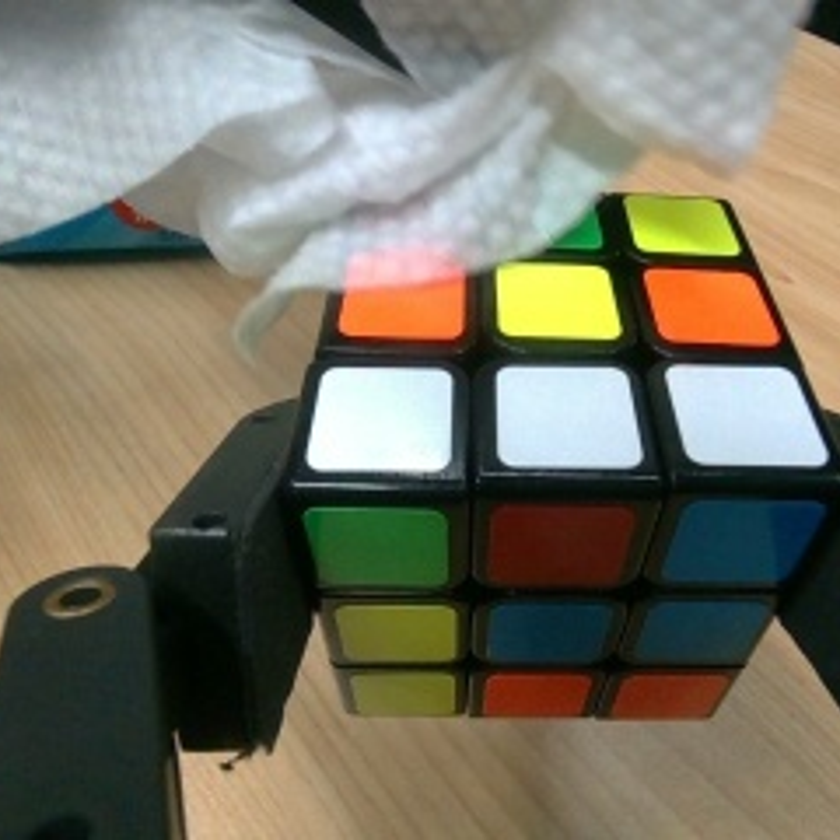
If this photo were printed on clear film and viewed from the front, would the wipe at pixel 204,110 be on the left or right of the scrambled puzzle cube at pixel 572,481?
left

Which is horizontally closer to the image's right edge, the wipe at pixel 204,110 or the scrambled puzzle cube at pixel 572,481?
the scrambled puzzle cube

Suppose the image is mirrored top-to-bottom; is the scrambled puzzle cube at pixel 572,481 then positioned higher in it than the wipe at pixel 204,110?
yes

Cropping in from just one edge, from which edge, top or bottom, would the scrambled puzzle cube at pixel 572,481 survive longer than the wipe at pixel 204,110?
top

